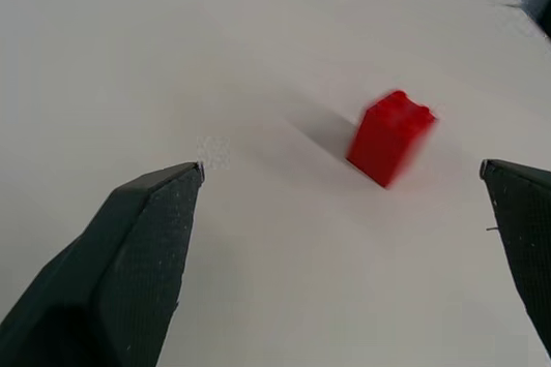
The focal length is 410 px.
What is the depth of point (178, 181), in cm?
8.6
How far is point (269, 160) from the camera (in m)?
0.218
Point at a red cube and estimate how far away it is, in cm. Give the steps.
Position in the image: (389, 136)
Endpoints: (363, 173), (411, 100)
Span in pixels = sqrt((411 - 363)**2 + (173 - 100)**2) = 87 px
True span ~ 4.7 cm
Depth = focal length * true span / span in pixels = 410 * 4.7 / 87 = 22.1 cm
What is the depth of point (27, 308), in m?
0.055
